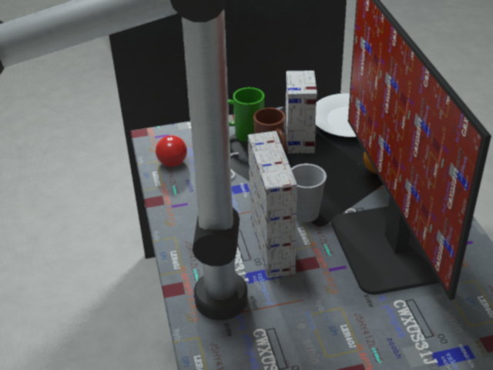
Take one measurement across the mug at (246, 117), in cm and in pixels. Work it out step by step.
Actual size ≈ 12.3 cm
Opposite edges: (246, 88), (246, 141)
Apparent size = 141 − 88 = 53 px
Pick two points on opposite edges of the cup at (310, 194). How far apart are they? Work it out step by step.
Actual size ≈ 11.3 cm
Opposite edges: (307, 164), (313, 219)
Apparent size = √((313 − 307)² + (219 − 164)²) = 55 px
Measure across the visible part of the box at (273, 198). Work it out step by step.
Actual size ≈ 26.9 cm
Opposite edges: (271, 132), (276, 276)
Apparent size = √((276 − 271)² + (276 − 132)²) = 144 px
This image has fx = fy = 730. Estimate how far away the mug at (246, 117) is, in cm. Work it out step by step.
Distance = focal length × actual size ÷ apparent size = 730 × 12.3 ÷ 53 = 169.4 cm
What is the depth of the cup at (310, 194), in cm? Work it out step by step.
Distance = focal length × actual size ÷ apparent size = 730 × 11.3 ÷ 55 = 150.0 cm
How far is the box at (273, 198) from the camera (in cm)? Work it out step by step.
Distance = focal length × actual size ÷ apparent size = 730 × 26.9 ÷ 144 = 136.4 cm
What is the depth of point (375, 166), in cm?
139.3
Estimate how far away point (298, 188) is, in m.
1.418
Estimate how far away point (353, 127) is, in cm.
148.8
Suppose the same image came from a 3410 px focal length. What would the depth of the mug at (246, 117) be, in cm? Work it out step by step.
Distance = focal length × actual size ÷ apparent size = 3410 × 12.3 ÷ 53 = 791.4 cm
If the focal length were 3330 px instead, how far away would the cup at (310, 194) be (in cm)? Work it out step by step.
Distance = focal length × actual size ÷ apparent size = 3330 × 11.3 ÷ 55 = 684.2 cm
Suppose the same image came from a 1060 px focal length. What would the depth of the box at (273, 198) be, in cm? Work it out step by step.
Distance = focal length × actual size ÷ apparent size = 1060 × 26.9 ÷ 144 = 198.0 cm
